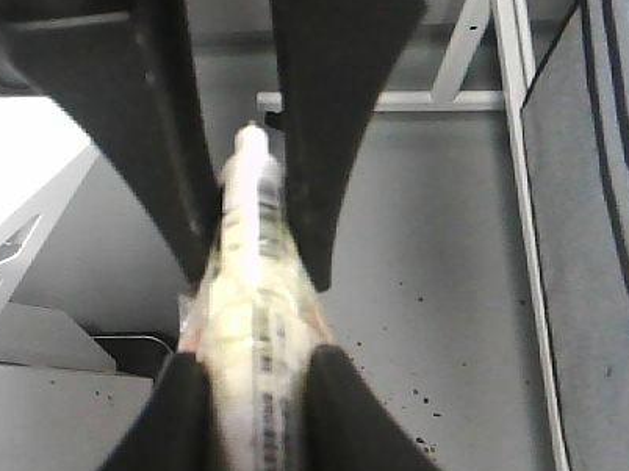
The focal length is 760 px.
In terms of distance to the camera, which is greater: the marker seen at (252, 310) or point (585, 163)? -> point (585, 163)
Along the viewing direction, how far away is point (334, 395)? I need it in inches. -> 3.9
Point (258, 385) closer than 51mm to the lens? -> No.
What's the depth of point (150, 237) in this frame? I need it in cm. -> 122.9
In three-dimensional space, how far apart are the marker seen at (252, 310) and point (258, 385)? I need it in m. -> 0.015
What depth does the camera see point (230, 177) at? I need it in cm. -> 14.5
